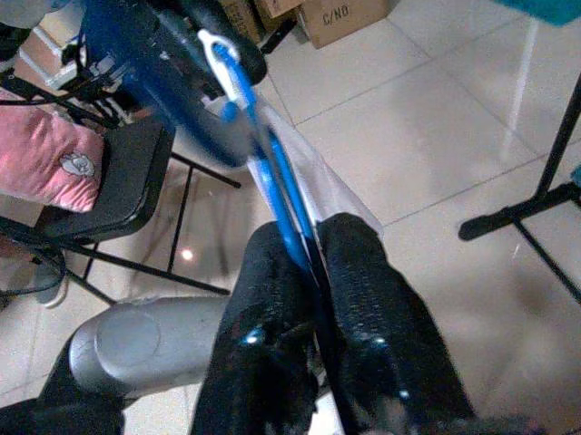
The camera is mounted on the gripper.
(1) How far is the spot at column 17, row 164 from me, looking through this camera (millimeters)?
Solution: 822
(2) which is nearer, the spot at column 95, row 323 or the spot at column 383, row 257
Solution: spot at column 383, row 257
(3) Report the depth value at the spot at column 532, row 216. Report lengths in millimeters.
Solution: 942
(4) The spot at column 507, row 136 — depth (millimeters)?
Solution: 1082
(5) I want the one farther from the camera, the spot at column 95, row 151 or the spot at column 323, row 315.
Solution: spot at column 95, row 151
